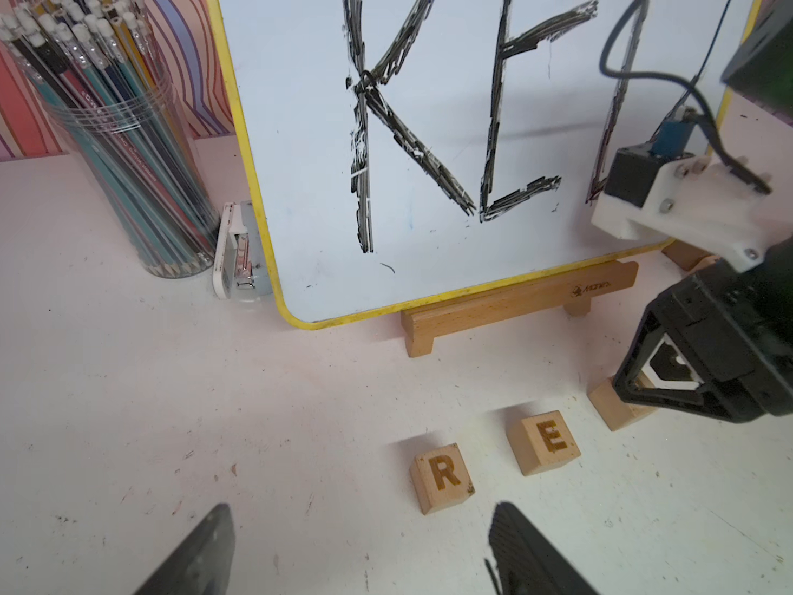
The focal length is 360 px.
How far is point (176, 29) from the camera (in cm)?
40.7
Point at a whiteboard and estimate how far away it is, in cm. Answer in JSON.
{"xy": [438, 253], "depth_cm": 25.4}
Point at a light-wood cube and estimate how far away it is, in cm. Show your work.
Pixel: (441, 479)
Edge pixels: (414, 487), (466, 469)
Size in pixels = √((466 - 414)² + (487 - 469)²) = 55 px
True size ≈ 3.4 cm
Depth = focal length × true size / size in pixels = 360 × 3.4 / 55 = 22.3 cm
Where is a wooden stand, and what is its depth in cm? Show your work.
Pixel: (568, 289)
Edge pixels: (405, 334), (634, 280)
Size in pixels = √((634 - 405)² + (334 - 280)²) = 235 px
True size ≈ 18.9 cm
Depth = focal length × true size / size in pixels = 360 × 18.9 / 235 = 29.0 cm
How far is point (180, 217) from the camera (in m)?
0.301
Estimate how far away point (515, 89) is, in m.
0.219
